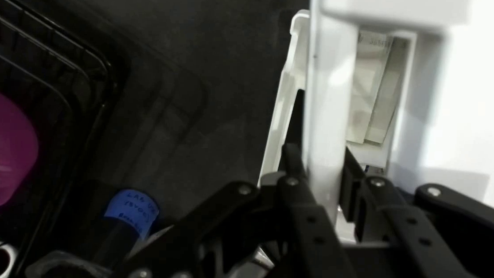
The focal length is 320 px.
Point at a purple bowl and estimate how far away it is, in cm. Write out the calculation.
Location: (1, 146)
Edge pixels: (6, 97), (6, 202)
Size in pixels = 202 - 97 = 105 px
Physical size ≈ 9.4 cm
Depth = focal length × physical size / size in pixels = 320 × 9.4 / 105 = 28.6 cm
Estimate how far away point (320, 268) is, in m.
0.07
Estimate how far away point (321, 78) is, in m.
0.13
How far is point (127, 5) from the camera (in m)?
0.30
